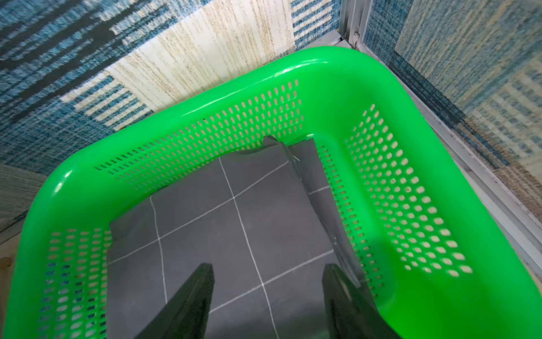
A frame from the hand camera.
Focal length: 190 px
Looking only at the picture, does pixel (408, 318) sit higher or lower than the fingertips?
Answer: lower
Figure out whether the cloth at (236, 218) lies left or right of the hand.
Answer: left
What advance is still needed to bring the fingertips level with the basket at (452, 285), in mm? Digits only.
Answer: 24
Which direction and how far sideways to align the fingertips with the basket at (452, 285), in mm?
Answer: right: 129
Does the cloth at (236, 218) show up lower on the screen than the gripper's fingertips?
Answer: no
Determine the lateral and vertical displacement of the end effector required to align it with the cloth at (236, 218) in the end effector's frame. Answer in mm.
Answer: left: 35 and down: 48
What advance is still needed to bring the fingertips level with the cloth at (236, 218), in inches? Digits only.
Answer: 3.8
